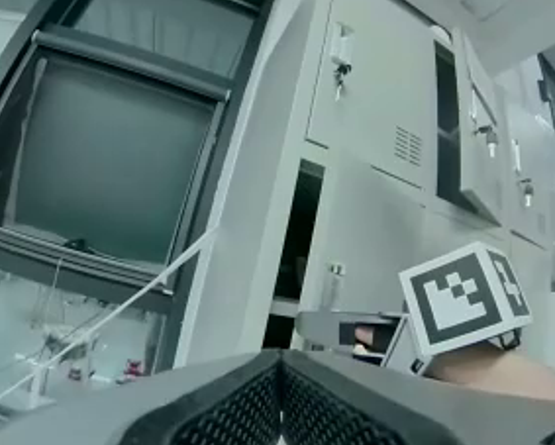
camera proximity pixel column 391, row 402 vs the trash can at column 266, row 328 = Can't see any trash can
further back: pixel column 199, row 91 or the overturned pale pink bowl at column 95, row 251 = Not in this picture
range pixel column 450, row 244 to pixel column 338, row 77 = 0.376 metres
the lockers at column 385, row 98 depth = 0.507 metres
